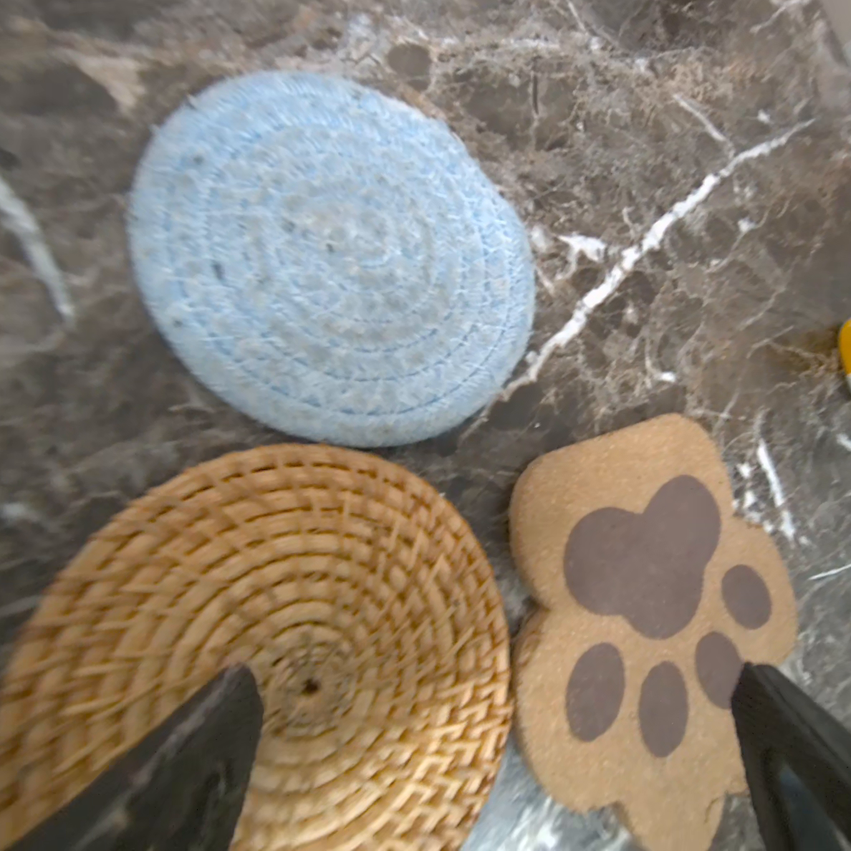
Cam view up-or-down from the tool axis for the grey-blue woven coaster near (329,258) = up
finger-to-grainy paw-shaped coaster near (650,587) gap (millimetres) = 79
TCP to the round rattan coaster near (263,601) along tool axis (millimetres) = 21
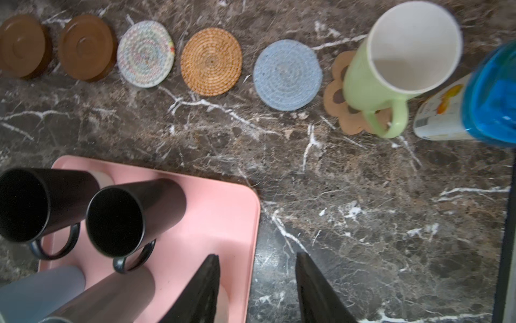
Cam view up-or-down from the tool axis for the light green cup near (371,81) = up
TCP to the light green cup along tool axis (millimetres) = 137
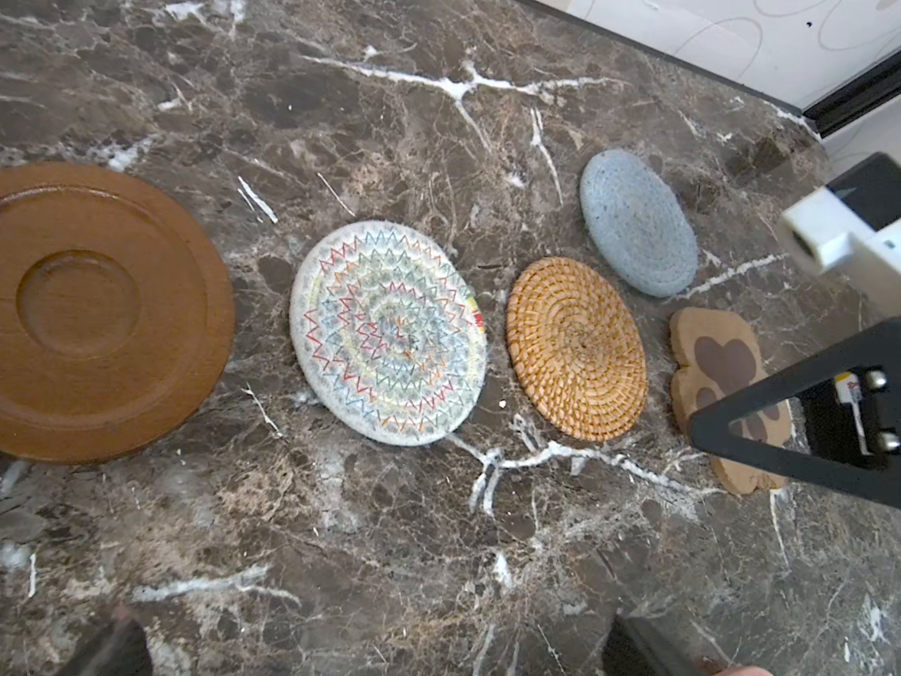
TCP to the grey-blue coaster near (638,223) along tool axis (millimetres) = 300
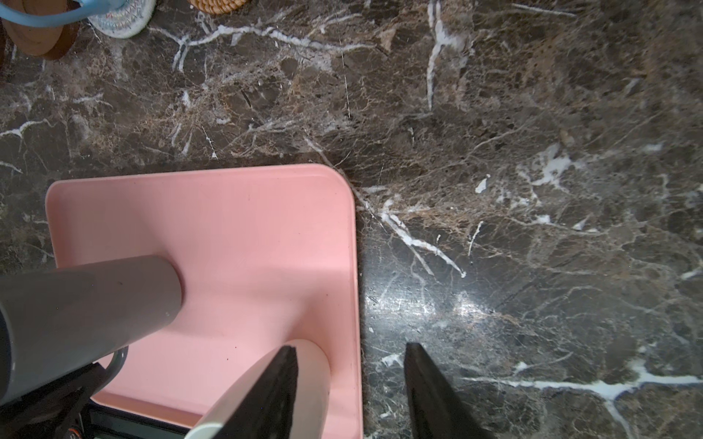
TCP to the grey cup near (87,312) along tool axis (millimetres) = 74
